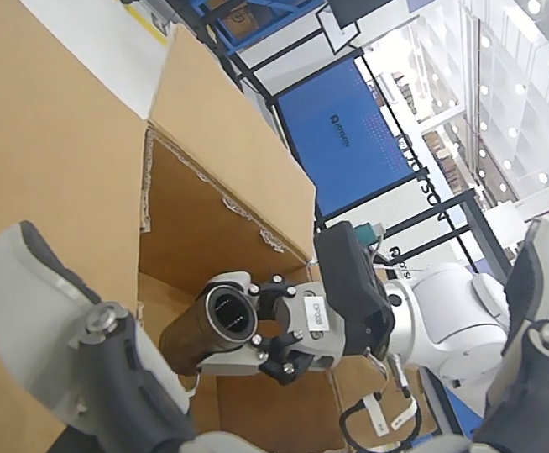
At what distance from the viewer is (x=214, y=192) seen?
0.39 meters

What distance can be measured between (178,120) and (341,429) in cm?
34.0

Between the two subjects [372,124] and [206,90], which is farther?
[372,124]

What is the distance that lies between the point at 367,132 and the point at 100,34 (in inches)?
88.54

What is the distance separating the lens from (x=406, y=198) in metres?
3.23

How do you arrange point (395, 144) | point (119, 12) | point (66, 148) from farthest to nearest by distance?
point (395, 144), point (119, 12), point (66, 148)

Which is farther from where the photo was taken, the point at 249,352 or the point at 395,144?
the point at 395,144

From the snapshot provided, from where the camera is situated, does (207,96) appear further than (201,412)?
No

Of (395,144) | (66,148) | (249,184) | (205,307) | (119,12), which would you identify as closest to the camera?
(66,148)

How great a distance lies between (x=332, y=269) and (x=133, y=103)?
5.945 ft

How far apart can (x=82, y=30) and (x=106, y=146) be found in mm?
1847

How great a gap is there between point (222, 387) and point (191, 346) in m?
0.21

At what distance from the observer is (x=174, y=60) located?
0.35 metres

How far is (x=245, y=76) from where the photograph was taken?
3399mm

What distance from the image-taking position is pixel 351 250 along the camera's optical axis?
0.966 ft

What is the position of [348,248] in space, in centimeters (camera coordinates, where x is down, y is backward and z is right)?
(1.6, -29.5, 5.5)

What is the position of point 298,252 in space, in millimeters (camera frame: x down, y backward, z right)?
(32, -505, 30)

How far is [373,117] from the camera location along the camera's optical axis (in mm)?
3460

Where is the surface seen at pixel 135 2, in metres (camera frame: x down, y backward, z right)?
(-1.291, -2.362, -0.806)

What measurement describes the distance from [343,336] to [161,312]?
9.57 inches

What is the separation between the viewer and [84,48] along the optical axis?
1.73m

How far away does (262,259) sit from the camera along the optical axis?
1.650 feet

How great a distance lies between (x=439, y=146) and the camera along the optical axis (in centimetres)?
644.1
